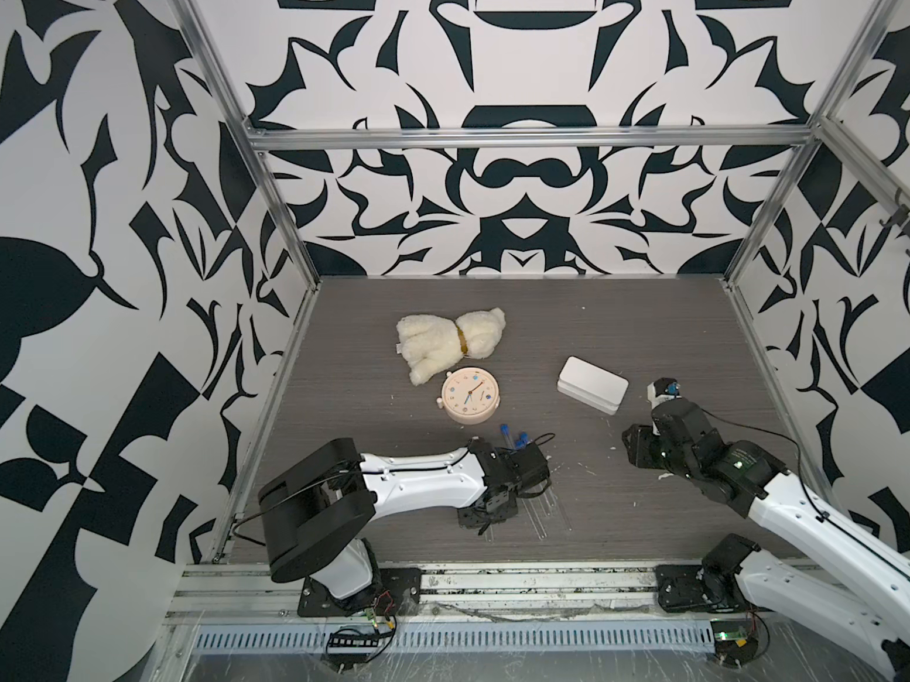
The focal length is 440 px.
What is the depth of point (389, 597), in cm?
74.5
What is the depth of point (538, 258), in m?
1.226
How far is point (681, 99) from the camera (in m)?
0.904
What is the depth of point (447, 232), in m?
1.152
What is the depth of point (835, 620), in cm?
52.2
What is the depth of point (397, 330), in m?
0.970
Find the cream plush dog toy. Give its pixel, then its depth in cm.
(429, 344), 96.5 cm
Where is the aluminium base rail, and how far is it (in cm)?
(197, 592), 76.8 cm
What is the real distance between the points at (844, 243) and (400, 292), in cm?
103.0
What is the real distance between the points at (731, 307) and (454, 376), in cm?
78.3
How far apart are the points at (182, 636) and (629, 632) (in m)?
0.724
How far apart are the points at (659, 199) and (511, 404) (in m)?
0.616
